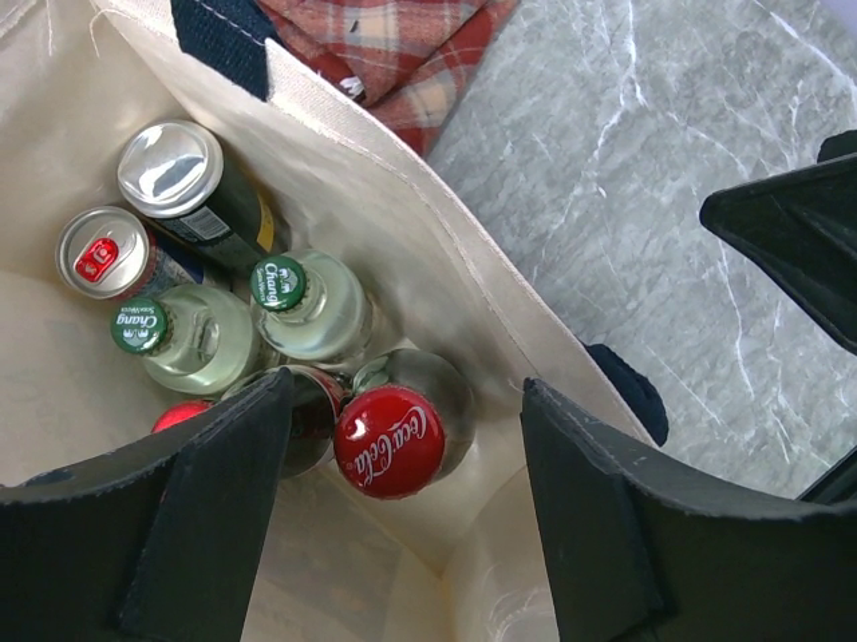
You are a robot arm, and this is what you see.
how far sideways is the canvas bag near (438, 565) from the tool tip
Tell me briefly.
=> Just about 1.4cm right.
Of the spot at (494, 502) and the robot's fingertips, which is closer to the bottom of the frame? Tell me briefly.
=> The spot at (494, 502) is closer to the bottom edge than the robot's fingertips.
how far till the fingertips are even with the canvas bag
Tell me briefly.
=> Something like 2.4cm.
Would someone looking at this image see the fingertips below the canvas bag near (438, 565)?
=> No.
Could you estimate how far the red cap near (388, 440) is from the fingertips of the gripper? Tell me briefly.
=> Roughly 2.8cm.
